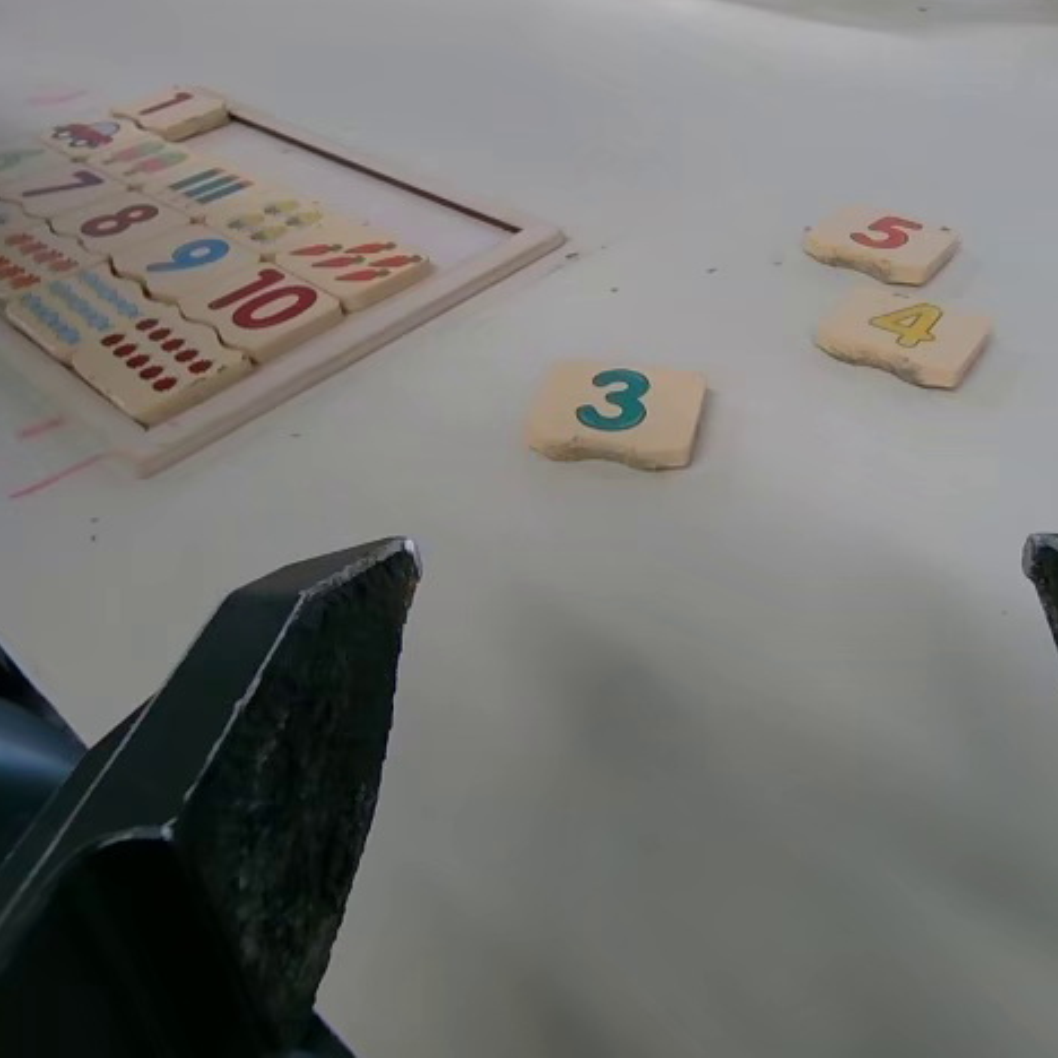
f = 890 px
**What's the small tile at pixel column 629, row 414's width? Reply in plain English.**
Maybe 1.4 inches.

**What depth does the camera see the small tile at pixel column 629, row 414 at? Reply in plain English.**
It's about 7.4 inches away.

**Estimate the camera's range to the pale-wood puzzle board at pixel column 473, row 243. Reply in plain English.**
Estimated at 9.8 inches.

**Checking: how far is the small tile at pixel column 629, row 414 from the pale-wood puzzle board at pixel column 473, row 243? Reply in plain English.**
roughly 3.7 inches

